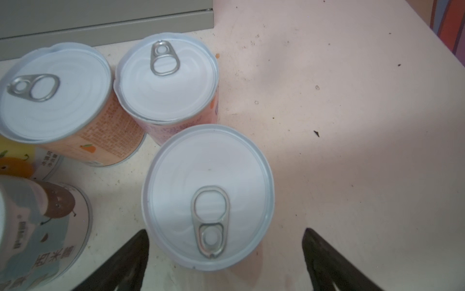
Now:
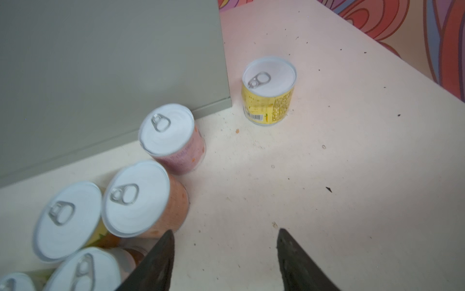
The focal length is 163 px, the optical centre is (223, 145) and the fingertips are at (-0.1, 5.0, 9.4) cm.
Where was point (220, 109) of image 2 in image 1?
[199, 27]
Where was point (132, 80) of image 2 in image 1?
out of view
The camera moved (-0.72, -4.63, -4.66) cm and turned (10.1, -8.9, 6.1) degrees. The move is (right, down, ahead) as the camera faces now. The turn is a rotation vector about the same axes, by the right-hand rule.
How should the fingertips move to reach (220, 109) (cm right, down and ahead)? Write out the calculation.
Same point in image 1: (199, 27)
Lens distortion: small, but non-square pixels can throw off triangulation
Depth ~ 28.4 cm
Right of the camera ~ -0.4 cm
Down from the camera ~ -5.9 cm
Offset = (right, down, depth) - fingertips = (-0.4, -5.9, 28.4) - (-0.1, 5.0, 9.4) = (-0.3, -10.9, 19.0) cm
Between the fingers? no
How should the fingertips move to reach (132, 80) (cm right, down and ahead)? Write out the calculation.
Same point in image 1: out of view, so can't triangulate
Depth ~ 20.3 cm
Right of the camera ~ -11.2 cm
Down from the camera ~ -7.6 cm
Offset = (right, down, depth) - fingertips = (-11.2, -7.6, 20.3) - (-0.1, 5.0, 9.4) = (-11.1, -12.6, 10.9) cm
Between the fingers? no
